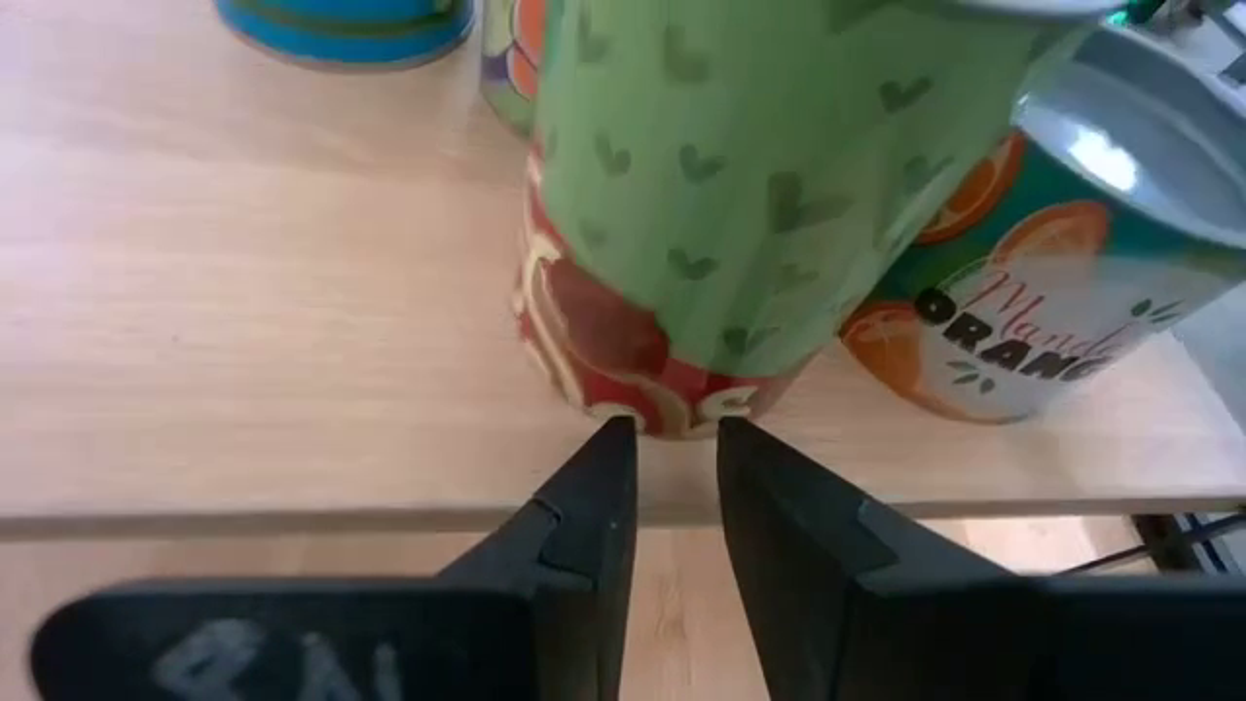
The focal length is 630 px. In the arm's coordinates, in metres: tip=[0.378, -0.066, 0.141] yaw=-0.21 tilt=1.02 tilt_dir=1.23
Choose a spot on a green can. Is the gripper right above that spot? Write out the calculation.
Green can: at (758, 176)
Spot straight below the gripper: (680, 457)
Error right in the image ≈ -0.007 m (measured parallel to the ground, though from here the point appears right of the landing spot)
Error up in the image ≈ 0.005 m
Image right, in the arm's axes = (cos(yaw), sin(yaw)) = (cos(-0.21), sin(-0.21)) = (0.978, -0.208)
Image up, in the arm's axes = (-sin(yaw), cos(yaw)) = (0.208, 0.978)
Move = error right * image right + error up * image up = -0.007 * (0.978, -0.208) + 0.005 * (0.208, 0.978) = (-0.006, 0.006) m
Target = tip + move = (0.378, -0.066) + (-0.006, 0.006) = (0.372, -0.060) m
Length of the move = sqrt((-0.006)^2 + 0.006^2) = 0.008 m
Lined up (within 0.02 m)? 0.008 < 0.02, so yes
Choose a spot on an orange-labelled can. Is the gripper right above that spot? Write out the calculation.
Orange-labelled can: at (1013, 293)
Spot straight below the gripper: (680, 457)
Error right in the image ≈ 0.051 m
Error up in the image ≈ 0.021 m
Image right, in the arm's axes = (cos(yaw), sin(yaw)) = (cos(-0.21), sin(-0.21)) = (0.978, -0.208)
Image up, in the arm's axes = (-sin(yaw), cos(yaw)) = (0.208, 0.978)
Move = error right * image right + error up * image up = 0.051 * (0.978, -0.208) + 0.021 * (0.208, 0.978) = (0.054, 0.010) m
Target = tip + move = (0.378, -0.066) + (0.054, 0.010) = (0.432, -0.056) m
Length of the move = sqrt(0.054^2 + 0.010^2) = 0.055 m
Lined up (within 0.02 m)? 0.055 >= 0.02, so no
